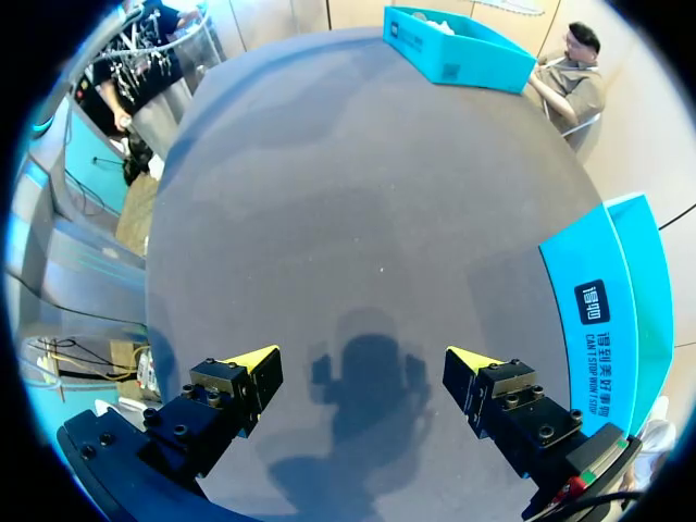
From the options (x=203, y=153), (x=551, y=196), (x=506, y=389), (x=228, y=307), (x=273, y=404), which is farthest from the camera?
(x=203, y=153)

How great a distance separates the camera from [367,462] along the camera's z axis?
0.674 ft

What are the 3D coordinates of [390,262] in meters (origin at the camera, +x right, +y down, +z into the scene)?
(0.032, -0.006, 0.270)

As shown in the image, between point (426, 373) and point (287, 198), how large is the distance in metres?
0.288

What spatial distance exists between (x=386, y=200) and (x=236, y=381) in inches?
10.69

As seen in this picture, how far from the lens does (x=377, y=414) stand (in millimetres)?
224

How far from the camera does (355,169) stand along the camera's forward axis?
30.7 centimetres

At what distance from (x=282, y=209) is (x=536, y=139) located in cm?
53.4

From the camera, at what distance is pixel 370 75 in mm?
383

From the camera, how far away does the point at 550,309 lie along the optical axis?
248mm

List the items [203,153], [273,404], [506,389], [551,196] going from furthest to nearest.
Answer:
[203,153] > [551,196] > [273,404] > [506,389]

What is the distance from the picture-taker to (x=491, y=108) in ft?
1.171

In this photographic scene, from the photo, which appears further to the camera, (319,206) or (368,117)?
(368,117)

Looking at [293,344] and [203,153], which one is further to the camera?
[203,153]

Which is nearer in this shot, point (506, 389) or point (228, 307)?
point (506, 389)

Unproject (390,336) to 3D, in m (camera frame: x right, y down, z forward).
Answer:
(0.031, 0.078, 0.248)

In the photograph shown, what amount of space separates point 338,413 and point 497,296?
0.794 ft

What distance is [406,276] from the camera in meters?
0.266

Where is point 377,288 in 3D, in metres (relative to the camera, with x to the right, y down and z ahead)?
(0.016, 0.025, 0.263)

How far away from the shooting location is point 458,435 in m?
0.211

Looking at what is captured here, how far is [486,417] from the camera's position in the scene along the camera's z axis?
61 millimetres

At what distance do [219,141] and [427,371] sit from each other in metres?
0.529

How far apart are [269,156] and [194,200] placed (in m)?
0.155
